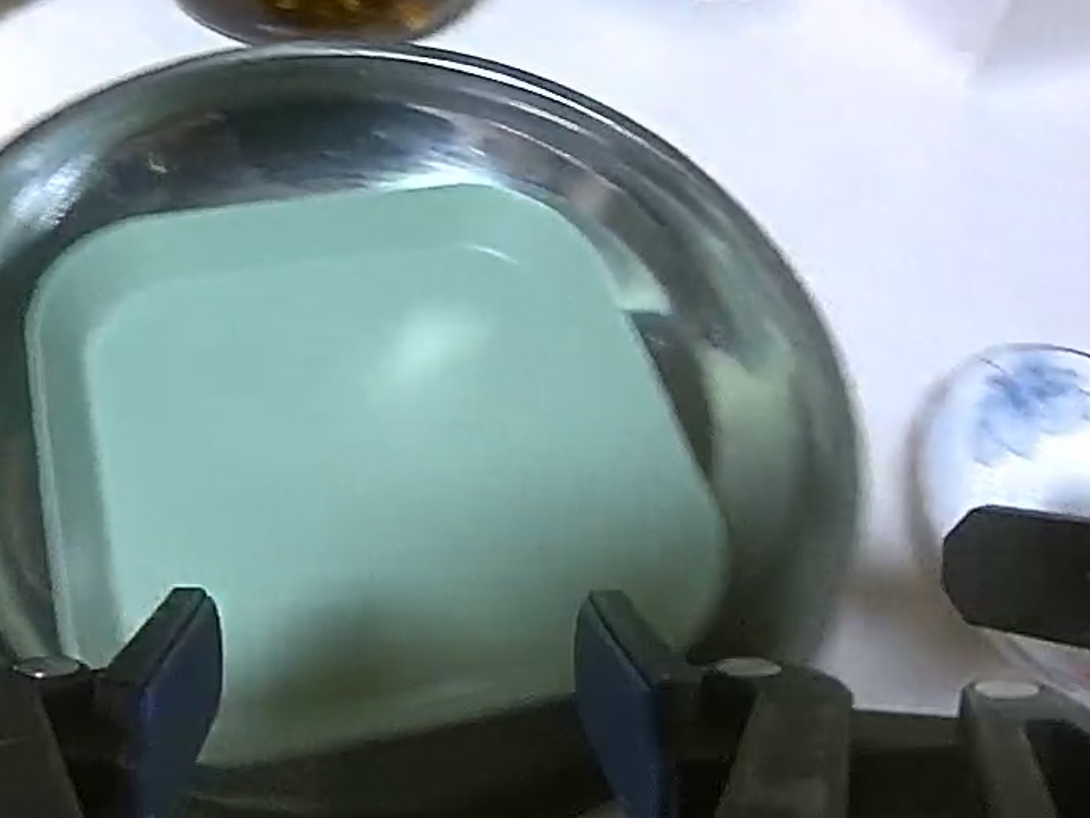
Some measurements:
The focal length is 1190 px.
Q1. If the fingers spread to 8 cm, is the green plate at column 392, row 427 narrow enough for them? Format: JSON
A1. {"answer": false}

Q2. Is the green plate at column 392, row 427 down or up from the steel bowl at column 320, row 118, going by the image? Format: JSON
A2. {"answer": "down"}

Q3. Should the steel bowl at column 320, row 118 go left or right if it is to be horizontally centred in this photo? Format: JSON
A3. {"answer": "right"}

